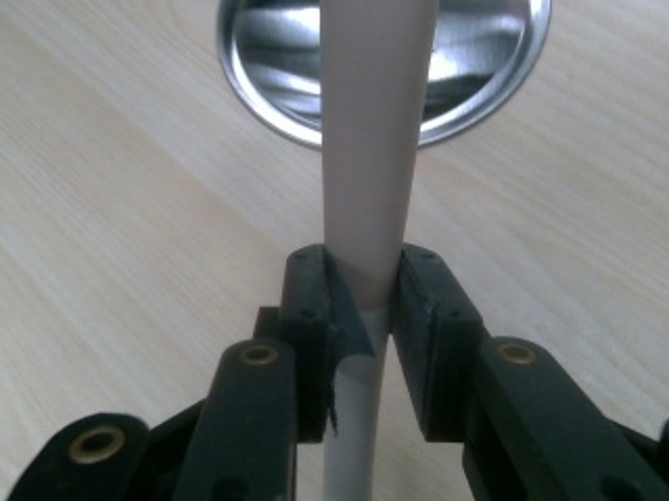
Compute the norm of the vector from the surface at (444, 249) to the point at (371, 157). 11.0 centimetres.
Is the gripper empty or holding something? Holding something
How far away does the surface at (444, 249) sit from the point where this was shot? 17.7 centimetres.
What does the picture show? A black gripper holds a pale, smooth rod above a light wood-grain surface, with a shiny round metal object behind it.
